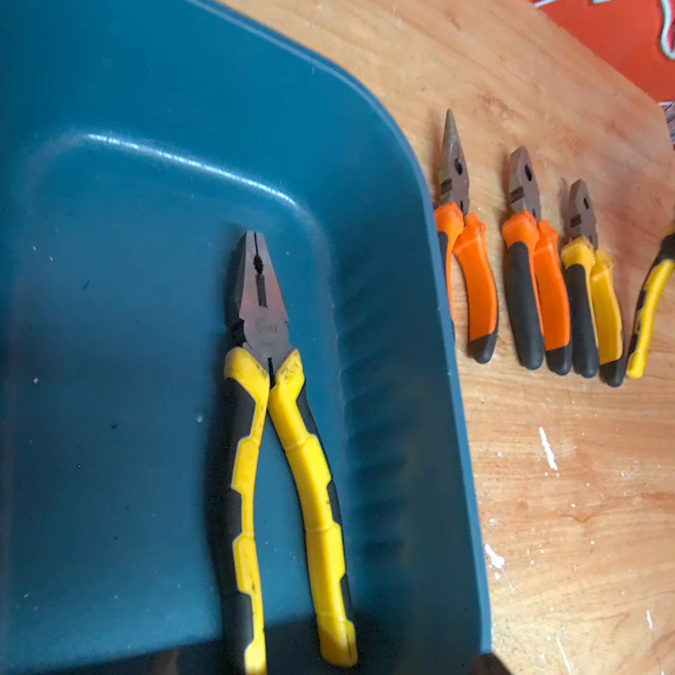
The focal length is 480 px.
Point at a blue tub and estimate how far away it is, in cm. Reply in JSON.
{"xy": [142, 129], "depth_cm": 19.9}
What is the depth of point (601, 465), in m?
0.352
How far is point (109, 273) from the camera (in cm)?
18.8
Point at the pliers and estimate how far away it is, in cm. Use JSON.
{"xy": [459, 225], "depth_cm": 29.5}
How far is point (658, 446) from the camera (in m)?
0.405
